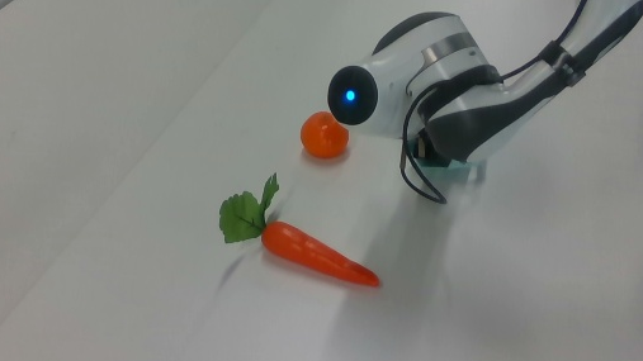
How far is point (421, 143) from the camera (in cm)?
109.3
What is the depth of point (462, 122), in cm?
83.6
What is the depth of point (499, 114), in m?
0.827
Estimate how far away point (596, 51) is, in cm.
80.3
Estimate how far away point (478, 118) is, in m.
0.830
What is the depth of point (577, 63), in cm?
80.5
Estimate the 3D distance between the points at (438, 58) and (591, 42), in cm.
15.7
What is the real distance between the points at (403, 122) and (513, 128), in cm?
13.3
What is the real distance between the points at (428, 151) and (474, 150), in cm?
25.5
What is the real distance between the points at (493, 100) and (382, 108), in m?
0.120
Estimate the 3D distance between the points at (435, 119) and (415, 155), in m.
0.245
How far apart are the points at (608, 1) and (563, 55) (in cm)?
6.7
